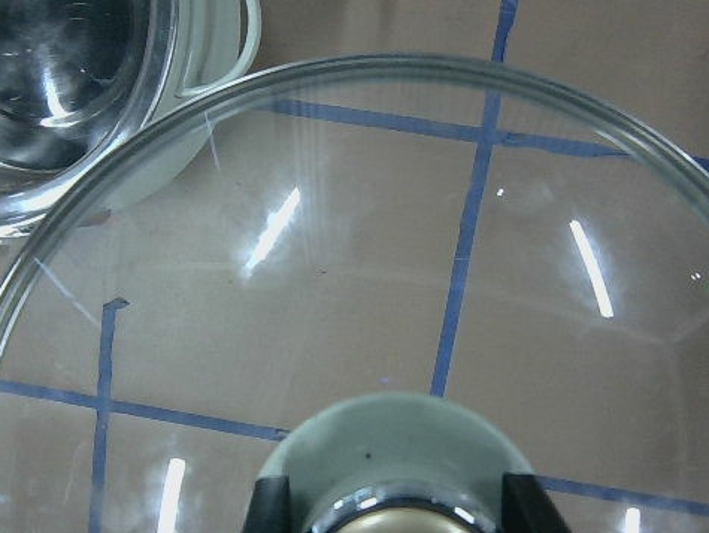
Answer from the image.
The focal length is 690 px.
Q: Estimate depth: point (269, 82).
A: 19.2 cm
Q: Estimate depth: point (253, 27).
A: 32.9 cm
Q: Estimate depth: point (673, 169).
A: 19.2 cm
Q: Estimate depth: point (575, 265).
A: 45.7 cm
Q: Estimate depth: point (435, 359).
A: 48.6 cm
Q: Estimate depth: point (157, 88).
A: 33.2 cm
